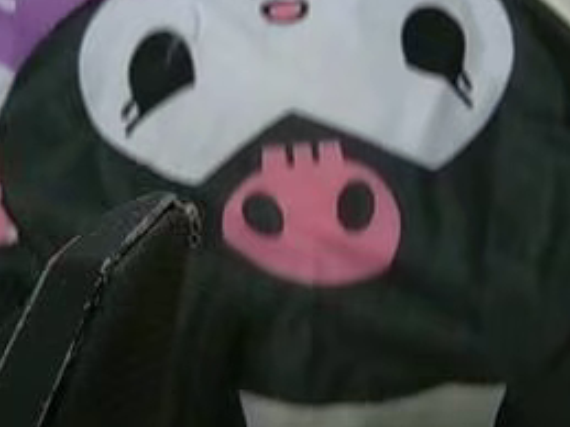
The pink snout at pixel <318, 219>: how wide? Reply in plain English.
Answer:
A gripper closing on the pink snout at pixel <318, 219> needs an opening of about 0.035 m.
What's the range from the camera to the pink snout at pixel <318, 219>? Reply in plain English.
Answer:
The camera sees the pink snout at pixel <318, 219> at a depth of 0.197 m.
